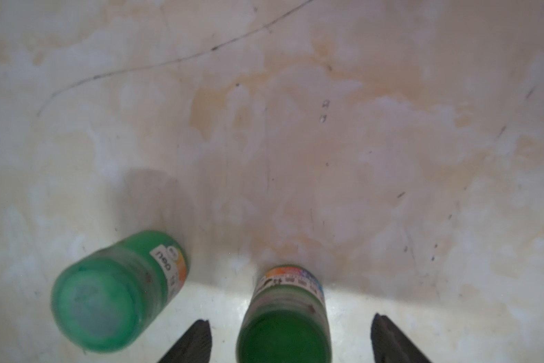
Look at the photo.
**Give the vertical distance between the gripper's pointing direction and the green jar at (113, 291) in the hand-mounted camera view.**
In the gripper frame, the vertical correction needed to align with the green jar at (113, 291) is 0.028 m up.

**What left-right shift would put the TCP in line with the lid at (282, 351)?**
The side-to-side move that centers the gripper on the lid at (282, 351) is 0.003 m left.

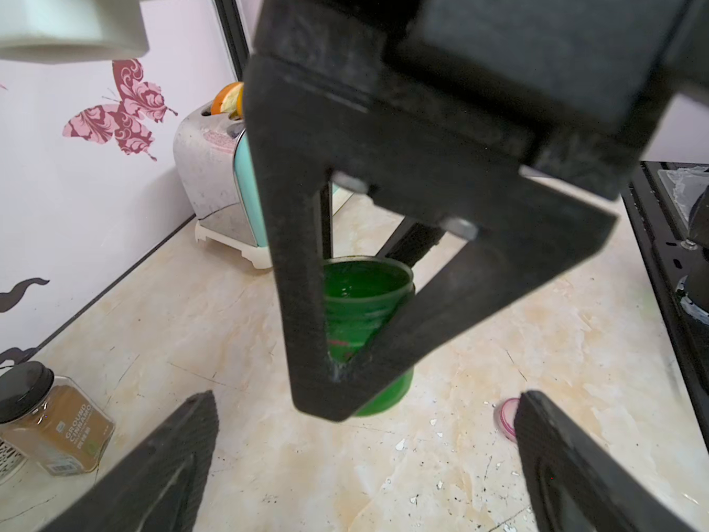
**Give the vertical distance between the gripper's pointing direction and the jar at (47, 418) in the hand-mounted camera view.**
In the gripper frame, the vertical correction needed to align with the jar at (47, 418) is 0.182 m down.

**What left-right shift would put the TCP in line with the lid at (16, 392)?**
The side-to-side move that centers the gripper on the lid at (16, 392) is 0.275 m left.

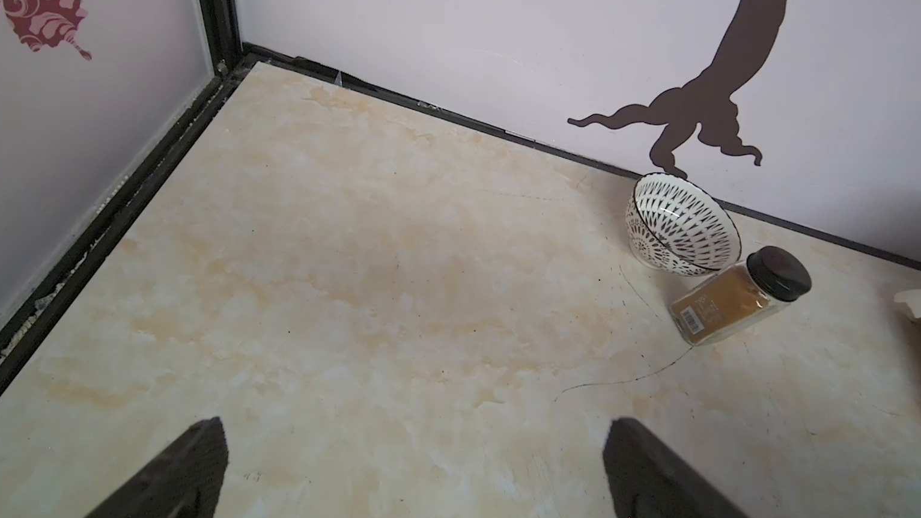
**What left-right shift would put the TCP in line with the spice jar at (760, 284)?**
The side-to-side move that centers the gripper on the spice jar at (760, 284) is 0.287 m right.

